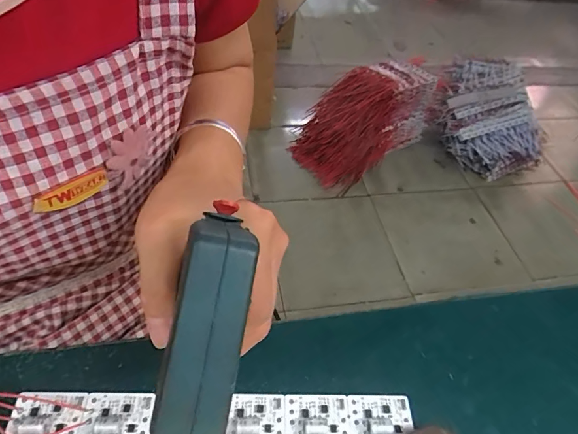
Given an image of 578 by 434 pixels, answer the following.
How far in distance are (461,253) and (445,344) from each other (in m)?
1.022

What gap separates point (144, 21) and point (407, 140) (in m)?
1.675

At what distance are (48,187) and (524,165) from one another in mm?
1769

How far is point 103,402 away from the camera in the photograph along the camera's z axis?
0.246 metres

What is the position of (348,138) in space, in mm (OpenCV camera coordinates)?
(213, -283, 1463)

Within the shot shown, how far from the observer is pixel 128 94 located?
0.750 ft

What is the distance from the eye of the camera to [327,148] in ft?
4.889

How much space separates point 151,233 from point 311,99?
6.193 ft

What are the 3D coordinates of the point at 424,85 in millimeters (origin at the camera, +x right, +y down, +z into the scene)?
(586, -570, 1758)

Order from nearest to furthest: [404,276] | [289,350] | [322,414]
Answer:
[322,414] → [289,350] → [404,276]

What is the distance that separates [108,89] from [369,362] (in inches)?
9.23

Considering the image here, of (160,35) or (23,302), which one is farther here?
(23,302)

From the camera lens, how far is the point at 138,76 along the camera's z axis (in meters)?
0.231

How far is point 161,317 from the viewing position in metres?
0.207

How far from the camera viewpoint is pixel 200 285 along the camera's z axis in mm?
152

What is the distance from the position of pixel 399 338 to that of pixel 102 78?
25.1cm

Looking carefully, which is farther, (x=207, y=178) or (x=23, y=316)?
(x=23, y=316)

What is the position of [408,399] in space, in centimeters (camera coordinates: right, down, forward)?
(7.7, 11.8, 26.2)

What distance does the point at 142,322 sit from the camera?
351 millimetres

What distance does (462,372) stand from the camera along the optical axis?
10.90 inches

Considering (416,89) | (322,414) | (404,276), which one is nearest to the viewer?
(322,414)

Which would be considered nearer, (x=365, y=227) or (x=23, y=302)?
(x=23, y=302)

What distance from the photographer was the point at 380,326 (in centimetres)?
29.8
